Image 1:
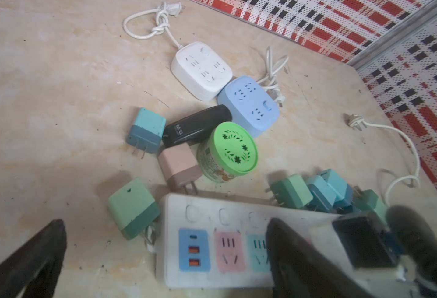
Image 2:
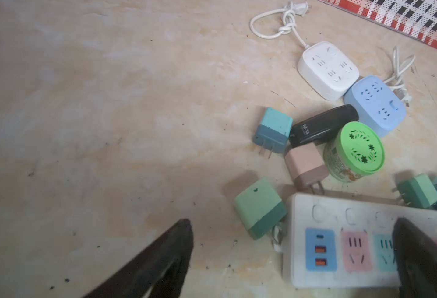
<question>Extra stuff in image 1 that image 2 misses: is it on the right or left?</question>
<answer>Right</answer>
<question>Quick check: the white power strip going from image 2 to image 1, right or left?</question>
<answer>Left</answer>
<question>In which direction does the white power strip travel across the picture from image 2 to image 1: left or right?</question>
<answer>Left</answer>
